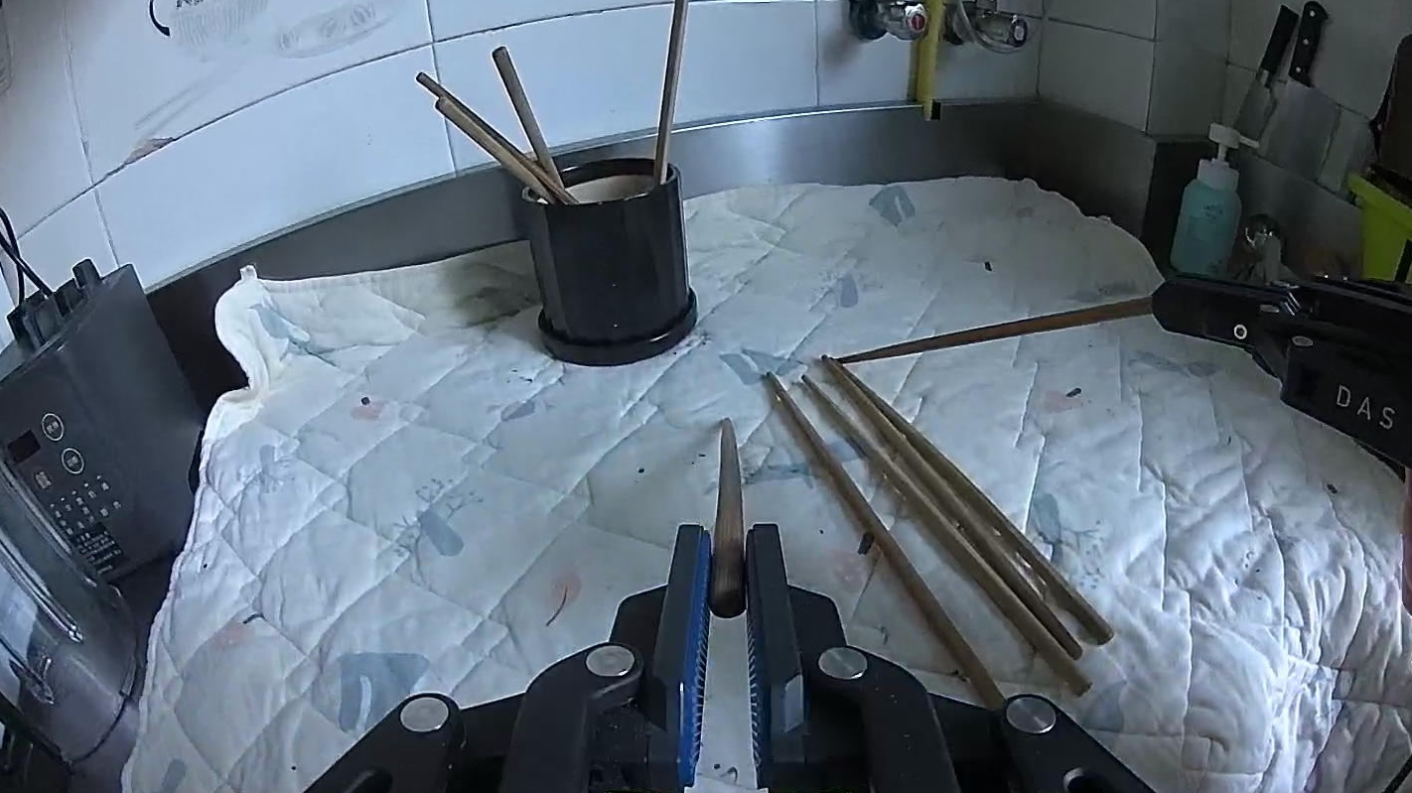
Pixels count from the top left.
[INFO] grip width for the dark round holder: 9.8cm
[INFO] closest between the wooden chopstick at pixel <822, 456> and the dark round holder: the wooden chopstick
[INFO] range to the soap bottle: 44.5cm
